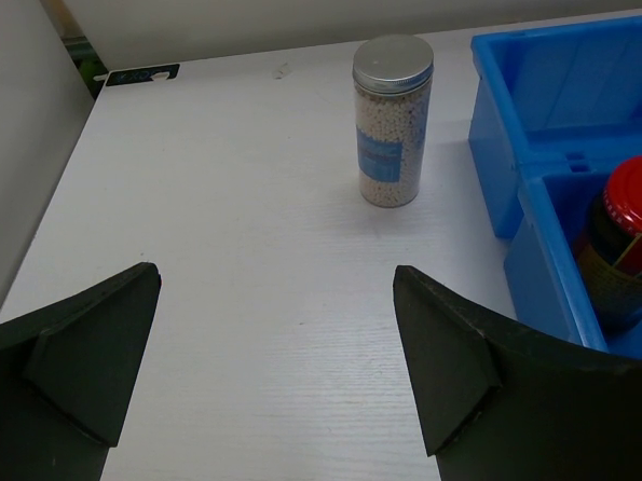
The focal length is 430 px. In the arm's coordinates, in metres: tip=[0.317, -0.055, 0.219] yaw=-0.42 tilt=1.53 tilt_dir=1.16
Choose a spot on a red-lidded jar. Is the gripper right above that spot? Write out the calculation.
Red-lidded jar: at (610, 244)
Where the gripper would land: (319, 415)
Offset right in the picture ~ 0.177 m
Offset up in the picture ~ 0.060 m
Picture right, in the arm's axes = (cos(yaw), sin(yaw)) = (cos(-0.42), sin(-0.42)) = (0.913, -0.408)
Picture up, in the arm's axes = (-sin(yaw), cos(yaw)) = (0.408, 0.913)
Move = offset right * picture right + offset up * picture up = 0.177 * (0.913, -0.408) + 0.060 * (0.408, 0.913) = (0.186, -0.017) m
Goal = tip + move = (0.317, -0.055) + (0.186, -0.017) = (0.503, -0.072) m
Distance to move = sqrt(0.186**2 + (-0.017)**2) = 0.187 m
Lined up (within 0.02 m)? 0.187 >= 0.02, so no
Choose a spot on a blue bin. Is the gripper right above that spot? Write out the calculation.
Blue bin: at (557, 120)
Where the gripper would land: (319, 415)
Offset right in the picture ~ 0.252 m
Offset up in the picture ~ 0.265 m
Picture right, in the arm's axes = (cos(yaw), sin(yaw)) = (cos(-0.42), sin(-0.42)) = (0.913, -0.408)
Picture up, in the arm's axes = (-sin(yaw), cos(yaw)) = (0.408, 0.913)
Move = offset right * picture right + offset up * picture up = 0.252 * (0.913, -0.408) + 0.265 * (0.408, 0.913) = (0.338, 0.139) m
Goal = tip + move = (0.317, -0.055) + (0.338, 0.139) = (0.655, 0.084) m
Distance to move = sqrt(0.338**2 + 0.139**2) = 0.365 m
Lined up (within 0.02 m)? 0.365 >= 0.02, so no
